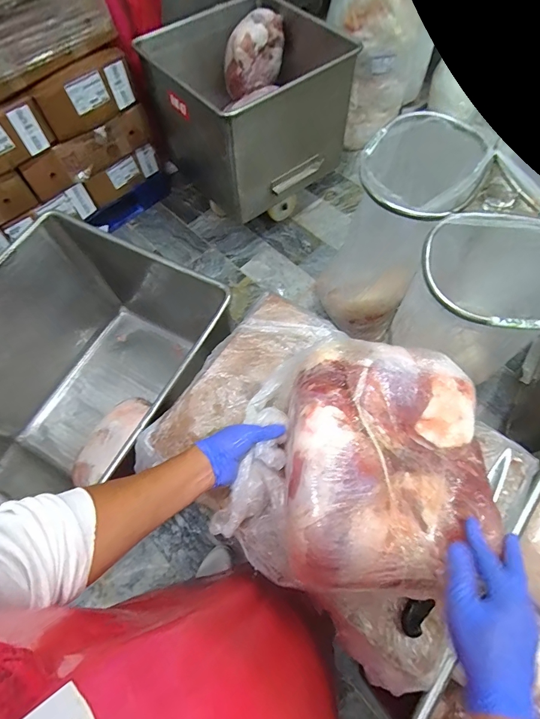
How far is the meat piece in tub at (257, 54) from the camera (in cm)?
142.3
